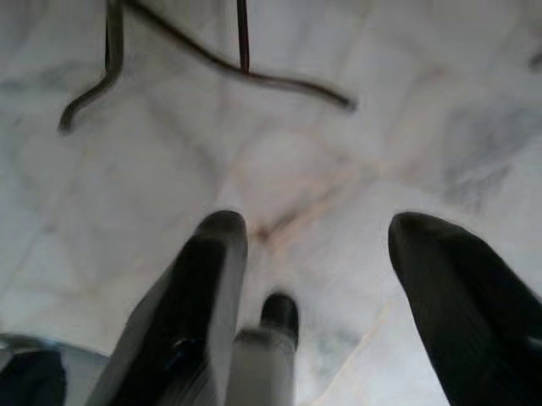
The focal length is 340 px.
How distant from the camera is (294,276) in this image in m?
0.652

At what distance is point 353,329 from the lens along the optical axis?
61.9 cm

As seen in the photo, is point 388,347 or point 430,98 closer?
point 388,347

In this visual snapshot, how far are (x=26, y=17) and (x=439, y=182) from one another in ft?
3.494

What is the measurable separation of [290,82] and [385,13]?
1.249 feet

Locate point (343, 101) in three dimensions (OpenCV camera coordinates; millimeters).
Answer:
(146, -205, 712)

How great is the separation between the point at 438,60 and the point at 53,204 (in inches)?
38.08

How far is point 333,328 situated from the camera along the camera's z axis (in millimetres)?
624

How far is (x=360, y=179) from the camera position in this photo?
2.197ft

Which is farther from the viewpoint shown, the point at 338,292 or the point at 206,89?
the point at 206,89

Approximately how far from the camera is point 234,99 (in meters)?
0.778

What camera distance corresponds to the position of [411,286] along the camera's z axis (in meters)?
0.088

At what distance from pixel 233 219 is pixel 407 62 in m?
0.825

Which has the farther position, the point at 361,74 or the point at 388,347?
the point at 361,74

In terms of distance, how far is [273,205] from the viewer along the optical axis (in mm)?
683

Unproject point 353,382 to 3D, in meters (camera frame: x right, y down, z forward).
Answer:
(0.142, 0.321, 0.603)

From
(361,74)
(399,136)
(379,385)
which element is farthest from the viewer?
(361,74)

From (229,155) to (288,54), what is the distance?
0.276 meters

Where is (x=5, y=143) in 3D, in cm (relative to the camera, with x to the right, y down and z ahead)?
(-66.5, -14.1, 85.3)

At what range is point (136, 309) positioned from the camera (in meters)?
0.068

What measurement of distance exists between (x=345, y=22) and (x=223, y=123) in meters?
0.377

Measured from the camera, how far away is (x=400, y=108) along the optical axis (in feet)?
2.376

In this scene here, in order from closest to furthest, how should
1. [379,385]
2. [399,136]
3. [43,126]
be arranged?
[379,385] → [399,136] → [43,126]
